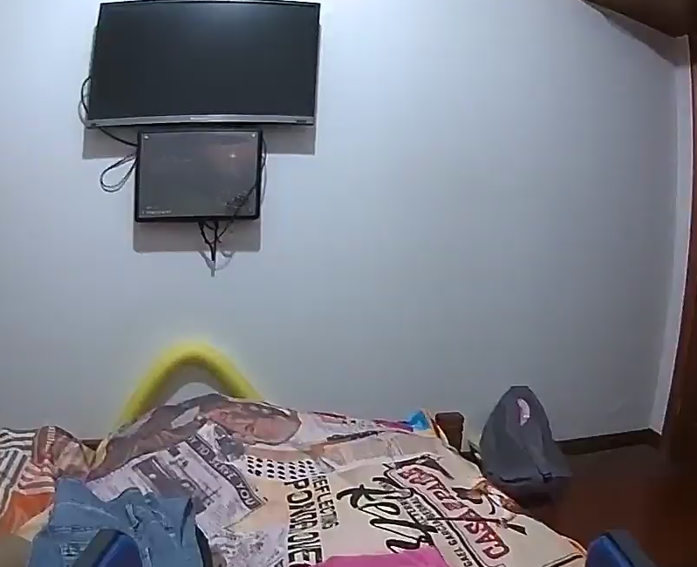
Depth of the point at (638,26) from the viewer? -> 78.7 in
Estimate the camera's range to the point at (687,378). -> 80.2 in
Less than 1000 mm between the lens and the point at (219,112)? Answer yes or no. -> no
